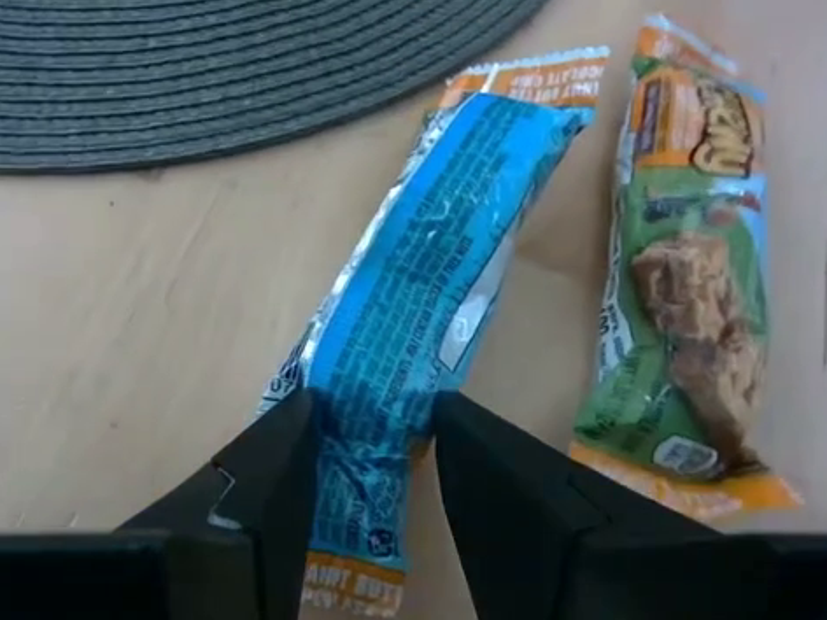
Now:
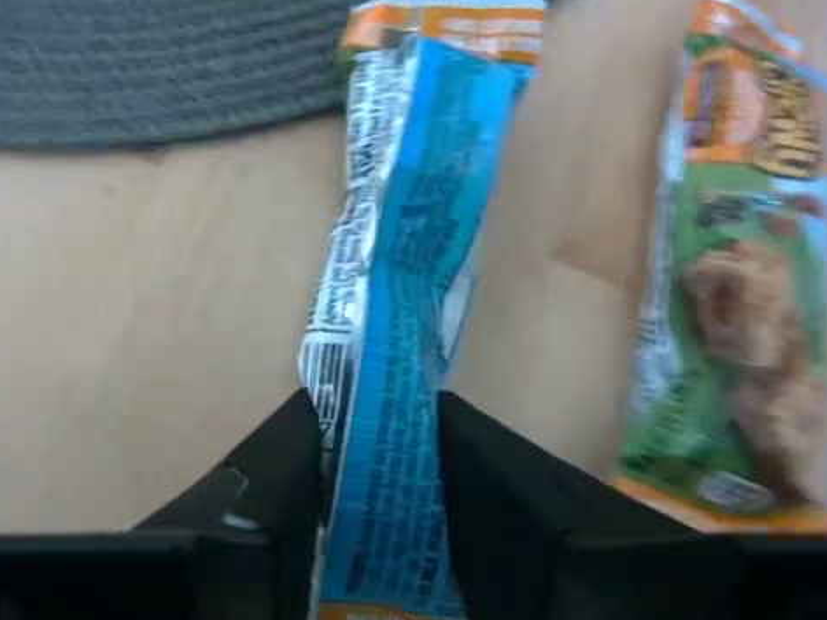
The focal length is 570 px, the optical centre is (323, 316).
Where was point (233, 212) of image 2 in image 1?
[222, 222]
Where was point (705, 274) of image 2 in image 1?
[650, 260]
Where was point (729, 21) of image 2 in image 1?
[670, 47]
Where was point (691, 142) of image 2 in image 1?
[638, 150]
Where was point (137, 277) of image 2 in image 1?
[135, 280]
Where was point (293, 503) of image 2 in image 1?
on the gripper
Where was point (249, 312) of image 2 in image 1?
[237, 309]
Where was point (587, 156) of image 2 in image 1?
hidden
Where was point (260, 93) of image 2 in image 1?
[246, 118]
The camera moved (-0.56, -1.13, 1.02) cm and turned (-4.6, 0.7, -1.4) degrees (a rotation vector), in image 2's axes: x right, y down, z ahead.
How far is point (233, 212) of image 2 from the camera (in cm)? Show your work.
Same point in image 1: (222, 222)
Lens distortion: small
Corrected for the turn = (222, 222) rotated by (4.6, -0.7, 1.4) degrees = (216, 171)
Shift in y = 171 - 212 = -41 px
Pixels from centre = 171 - 316 = -145 px
Depth = (focal length × move down - pixels from centre × move ahead) / shift = (570 × (-1.13) - (-145) × 1.02) / (-41) = (-644.1 - (-147.9)) / (-41) = -496.2 / (-41) = 12.1 cm
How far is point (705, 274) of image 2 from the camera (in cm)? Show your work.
Same point in image 1: (650, 260)
Lens distortion: small
Corrected for the turn = (650, 260) rotated by (4.6, -0.7, 1.4) degrees = (646, 222)
Shift in x = 646 - 705 = -59 px
Pixels from centre = 646 - 323 = 323 px
Depth = (focal length × move right - pixels from centre × move ahead) / shift = (570 × (-0.56) - 323 × 1.02) / (-59) = (-319.2 - 329.46) / (-59) = -648.66 / (-59) = 11.0 cm
